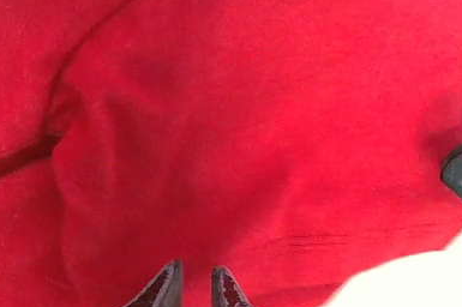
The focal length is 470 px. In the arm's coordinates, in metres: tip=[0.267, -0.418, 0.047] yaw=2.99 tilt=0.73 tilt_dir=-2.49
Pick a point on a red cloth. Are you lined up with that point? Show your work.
Red cloth: pixel (256, 96)
Going straight down, the gripper lands at: (166, 250)
Offset right in the picture ~ 0.035 m
Offset up in the picture ~ 0.051 m
Picture right, in the arm's axes = (cos(yaw), sin(yaw)) = (cos(2.99), sin(2.99)) = (-0.989, 0.151)
Picture up, in the arm's axes = (-sin(yaw), cos(yaw)) = (-0.151, -0.989)
Move = offset right * picture right + offset up * picture up = 0.035 * (-0.989, 0.151) + 0.051 * (-0.151, -0.989) = (-0.042, -0.045) m
Goal = tip + move = (0.267, -0.418) + (-0.042, -0.045) = (0.225, -0.463) m
Distance to move = sqrt((-0.042)**2 + (-0.045)**2) = 0.062 m
Lined up (within 0.02 m)? 0.062 >= 0.02, so no
